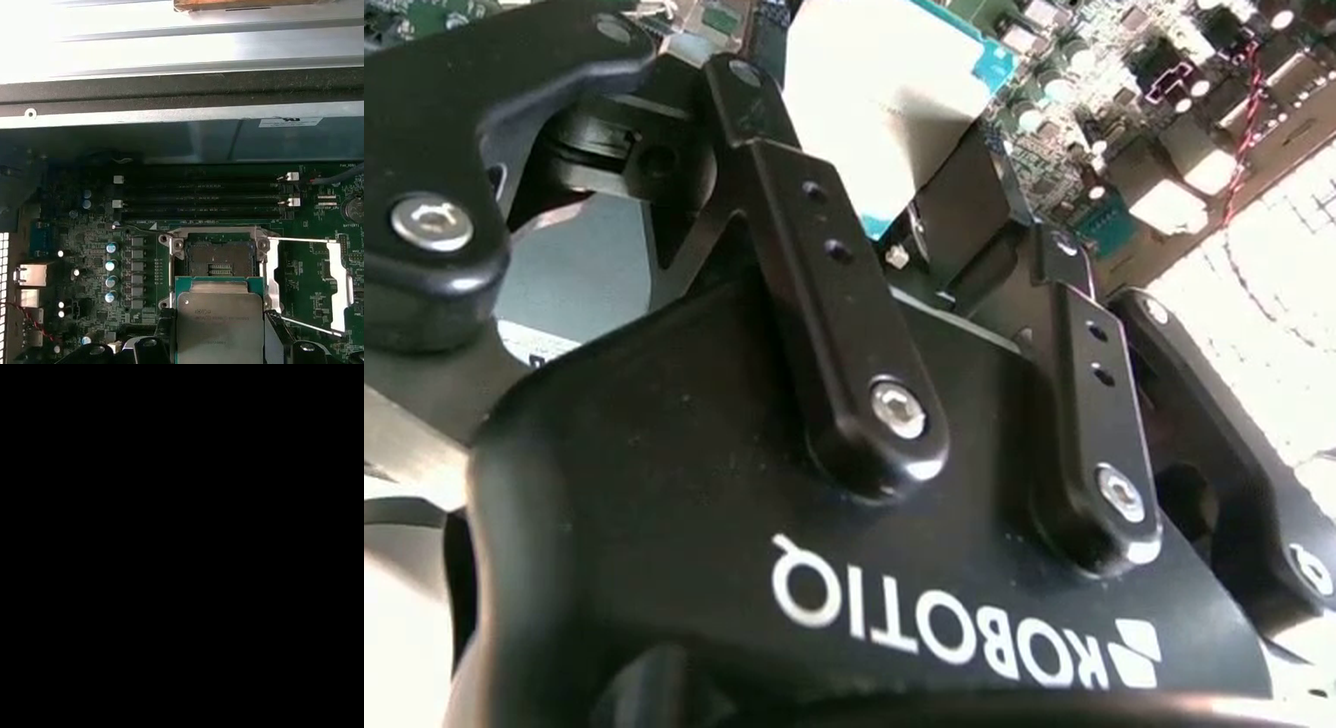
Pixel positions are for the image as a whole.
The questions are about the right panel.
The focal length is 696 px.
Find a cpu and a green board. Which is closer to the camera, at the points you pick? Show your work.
Cpu: pixel (890, 69), depth: about 12.7 cm
Green board: pixel (1072, 50), depth: about 23.1 cm
Comparison: 12.7 < 23.1
Closer to the camera: cpu
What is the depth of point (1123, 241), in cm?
28.0
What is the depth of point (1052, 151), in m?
0.265
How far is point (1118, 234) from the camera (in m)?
0.281
